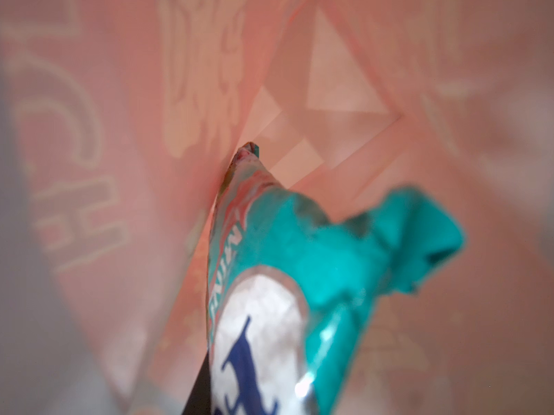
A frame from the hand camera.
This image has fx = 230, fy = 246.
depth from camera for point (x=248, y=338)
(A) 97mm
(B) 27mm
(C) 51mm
(C)

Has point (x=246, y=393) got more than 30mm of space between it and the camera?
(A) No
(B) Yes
(B)

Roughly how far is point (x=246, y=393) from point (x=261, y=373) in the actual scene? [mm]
7mm

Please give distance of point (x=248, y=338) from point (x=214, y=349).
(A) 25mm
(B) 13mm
(B)

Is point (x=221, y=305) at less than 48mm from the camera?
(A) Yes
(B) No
(B)

